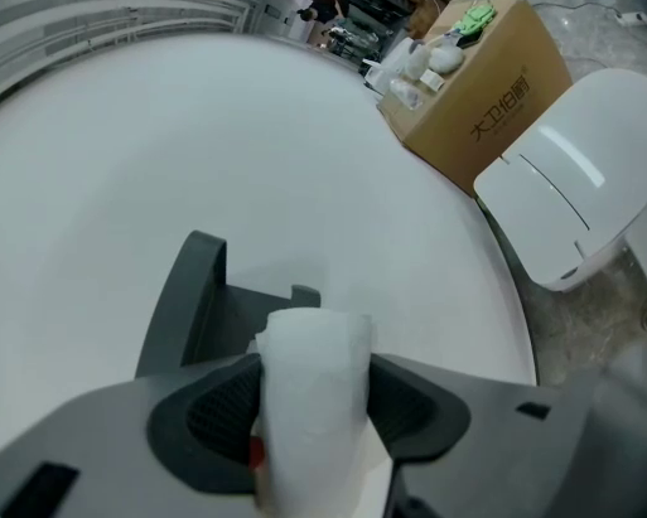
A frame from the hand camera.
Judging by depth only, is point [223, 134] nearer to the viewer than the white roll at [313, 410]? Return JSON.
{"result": false}
